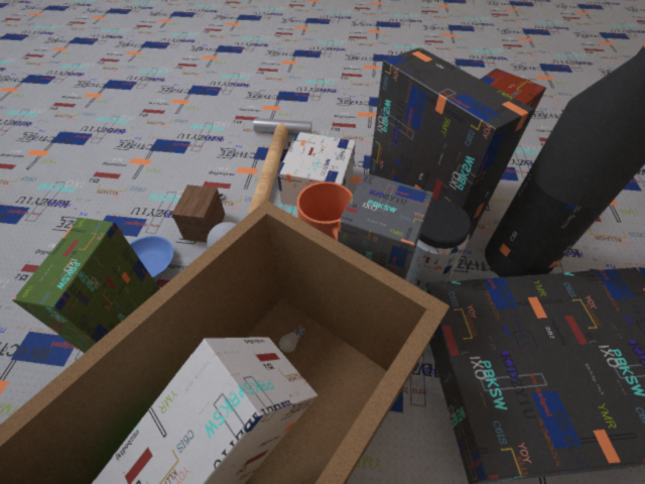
At what distance from the camera does the hammer at (274, 152) appear? Roughly is fine. Answer in a sentence.
As far as I can tell, the hammer at (274, 152) is 644mm from the camera.

Is the surface at (2, 451) or is the jar at (439, 244) the farther one from the camera? Answer in a sentence.
In terms of distance to the camera, between the surface at (2, 451) and the jar at (439, 244) the larger belongs to the jar at (439, 244).

Let me know the depth of the box at (444, 130). Roughly is fine. Tell me briefly.
The box at (444, 130) is at a depth of 417mm.

What is the depth value of the surface at (216, 482)? Roughly is fine. Answer in a sentence.
As far as I can tell, the surface at (216, 482) is 223mm from the camera.

Give me the depth of the surface at (444, 341). Roughly is fine. Answer in a sentence.
From the viewpoint of this photo, the surface at (444, 341) is 401mm away.

